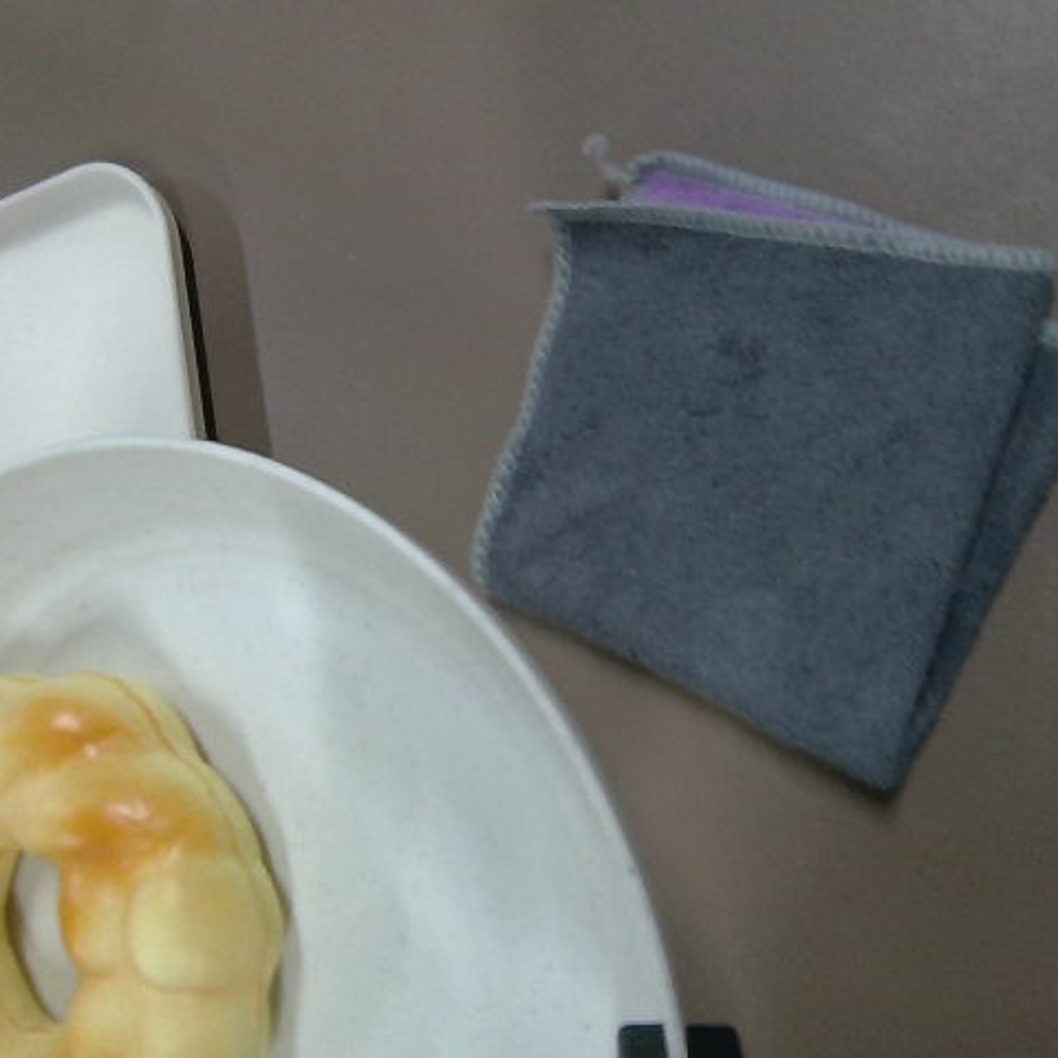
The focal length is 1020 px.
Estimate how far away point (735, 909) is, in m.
0.262
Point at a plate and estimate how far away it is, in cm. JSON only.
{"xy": [389, 726], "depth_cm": 17.5}
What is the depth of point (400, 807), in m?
0.175
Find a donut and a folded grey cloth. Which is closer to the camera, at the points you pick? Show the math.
Donut: pixel (78, 884), depth ≈ 18.1 cm
Folded grey cloth: pixel (783, 444), depth ≈ 25.8 cm
Comparison: 18.1 < 25.8
Answer: donut
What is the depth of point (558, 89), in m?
0.295
